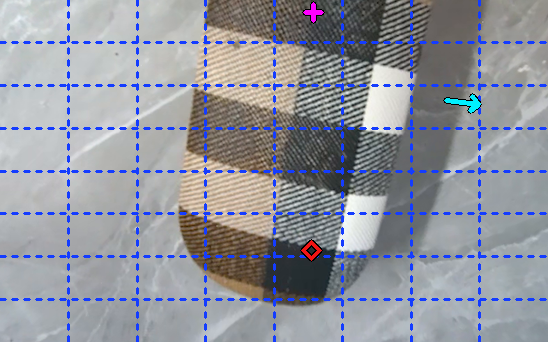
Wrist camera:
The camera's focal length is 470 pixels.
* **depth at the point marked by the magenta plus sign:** 11.5 cm
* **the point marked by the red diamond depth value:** 13.3 cm
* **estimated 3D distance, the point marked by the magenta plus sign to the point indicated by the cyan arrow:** 7.7 cm
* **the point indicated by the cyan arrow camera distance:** 15.9 cm
